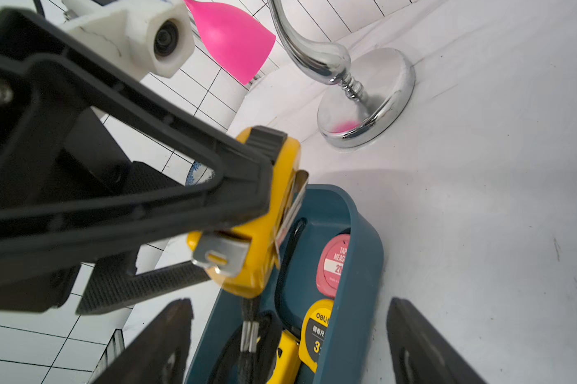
If the end effector travels 6 cm straight along where it's pointed, does it stop short of the pink tape measure? Reply YES or NO.
YES
Relative to the hand, does the pink tape measure fall on the left or right?
I'm going with right.
